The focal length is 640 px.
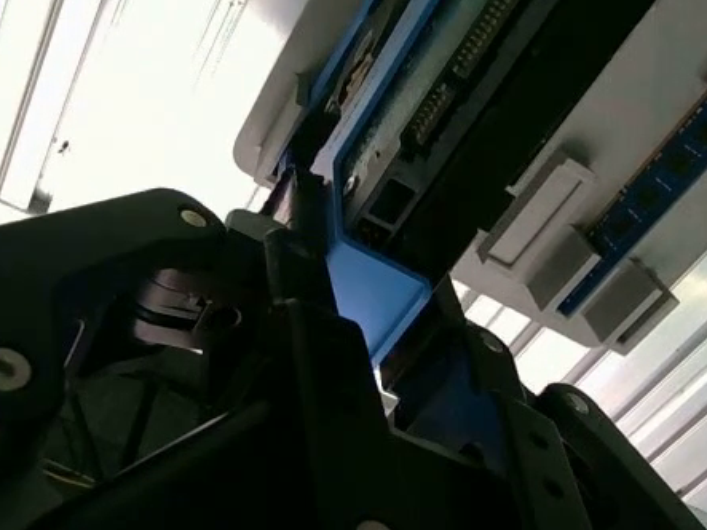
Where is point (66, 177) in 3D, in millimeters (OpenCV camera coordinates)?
(-128, -39, 274)

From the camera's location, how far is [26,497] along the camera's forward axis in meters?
0.06

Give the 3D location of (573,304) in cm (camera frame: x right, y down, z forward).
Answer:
(9.5, 1.7, 27.9)

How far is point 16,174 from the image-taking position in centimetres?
27.2

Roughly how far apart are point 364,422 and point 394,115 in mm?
63

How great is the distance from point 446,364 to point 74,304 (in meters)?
0.07

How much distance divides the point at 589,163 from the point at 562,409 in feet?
0.60

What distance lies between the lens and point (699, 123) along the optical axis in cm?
25.9

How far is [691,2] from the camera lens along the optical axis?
0.24 m

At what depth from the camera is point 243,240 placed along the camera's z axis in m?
0.11

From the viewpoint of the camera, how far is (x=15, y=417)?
0.193 feet

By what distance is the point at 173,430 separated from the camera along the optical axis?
1345 mm

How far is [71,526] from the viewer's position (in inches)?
2.28

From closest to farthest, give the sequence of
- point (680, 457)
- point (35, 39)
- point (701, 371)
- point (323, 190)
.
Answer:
point (323, 190), point (35, 39), point (701, 371), point (680, 457)

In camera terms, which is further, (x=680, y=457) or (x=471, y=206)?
(x=680, y=457)

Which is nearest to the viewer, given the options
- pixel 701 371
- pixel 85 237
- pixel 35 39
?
pixel 85 237

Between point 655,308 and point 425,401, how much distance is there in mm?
203

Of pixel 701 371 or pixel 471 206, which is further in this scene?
pixel 701 371

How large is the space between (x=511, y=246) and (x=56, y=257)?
0.754ft

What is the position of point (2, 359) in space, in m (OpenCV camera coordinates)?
(-0.037, 0.010, 0.064)

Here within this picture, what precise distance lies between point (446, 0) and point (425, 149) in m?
0.03

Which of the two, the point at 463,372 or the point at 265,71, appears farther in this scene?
the point at 265,71

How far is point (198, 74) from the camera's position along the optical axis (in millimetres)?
255
